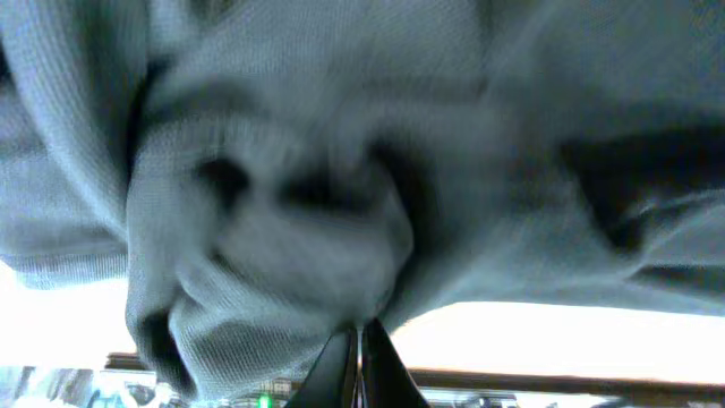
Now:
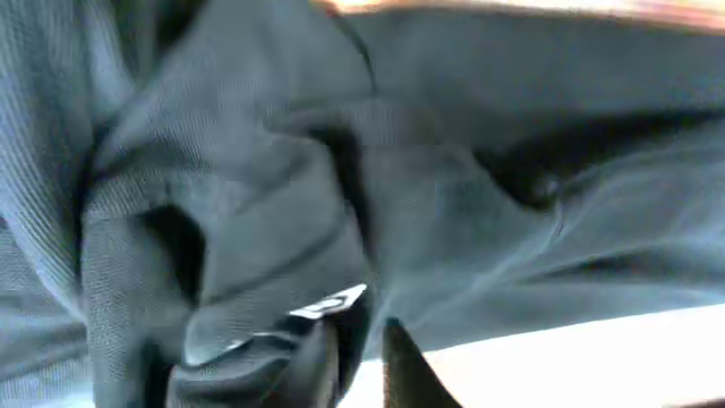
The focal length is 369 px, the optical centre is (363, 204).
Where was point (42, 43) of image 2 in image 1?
out of view
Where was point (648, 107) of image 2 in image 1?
out of view
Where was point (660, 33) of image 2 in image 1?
out of view
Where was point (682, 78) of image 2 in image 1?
out of view
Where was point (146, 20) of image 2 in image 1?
out of view
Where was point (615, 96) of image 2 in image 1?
out of view
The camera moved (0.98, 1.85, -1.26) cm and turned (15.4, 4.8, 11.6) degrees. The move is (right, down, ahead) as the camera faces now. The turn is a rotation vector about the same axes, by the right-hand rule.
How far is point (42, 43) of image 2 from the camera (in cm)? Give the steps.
Same point in image 1: out of view, so can't triangulate
Depth by eye ~ 9.3 cm
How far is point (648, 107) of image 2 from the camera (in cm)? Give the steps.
Same point in image 1: out of view, so can't triangulate
Depth by eye ~ 15.1 cm
